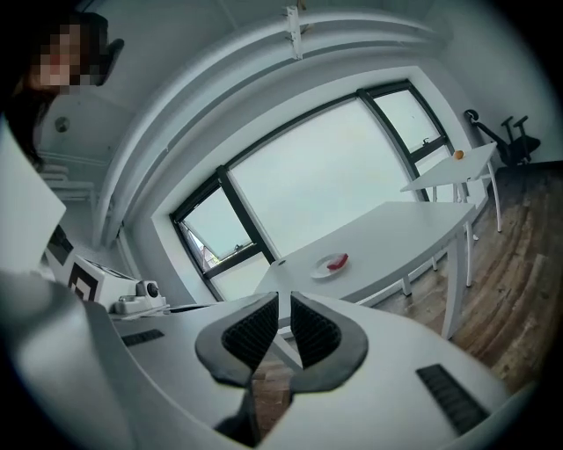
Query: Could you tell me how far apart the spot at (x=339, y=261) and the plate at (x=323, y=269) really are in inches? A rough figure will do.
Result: Roughly 3 in
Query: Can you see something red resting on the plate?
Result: Yes, there is
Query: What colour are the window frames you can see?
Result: Black or dark grey
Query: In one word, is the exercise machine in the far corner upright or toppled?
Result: Upright
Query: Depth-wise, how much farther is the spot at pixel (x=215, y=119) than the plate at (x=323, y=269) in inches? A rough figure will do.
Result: Roughly 11 in
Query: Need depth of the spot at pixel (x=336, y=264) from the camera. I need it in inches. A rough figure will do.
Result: Roughly 16 in
